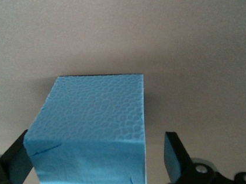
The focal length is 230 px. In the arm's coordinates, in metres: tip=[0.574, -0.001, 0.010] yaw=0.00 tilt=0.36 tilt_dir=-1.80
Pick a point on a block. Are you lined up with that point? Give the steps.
Block: pixel (96, 111)
Where the gripper would land: (102, 136)
Offset right in the picture ~ 0.004 m
Offset up in the picture ~ 0.052 m
Picture right, in the arm's axes = (cos(yaw), sin(yaw)) = (cos(0.00), sin(0.00)) = (1.000, 0.000)
Picture up, in the arm's axes = (-sin(yaw), cos(yaw)) = (0.000, 1.000)
Move = offset right * picture right + offset up * picture up = 0.004 * (1.000, 0.000) + 0.052 * (0.000, 1.000) = (0.004, 0.052) m
Target = tip + move = (0.574, -0.001) + (0.004, 0.052) = (0.578, 0.051) m
Length of the move = sqrt(0.004**2 + 0.052**2) = 0.052 m
Lined up (within 0.02 m)? 0.052 >= 0.02, so no
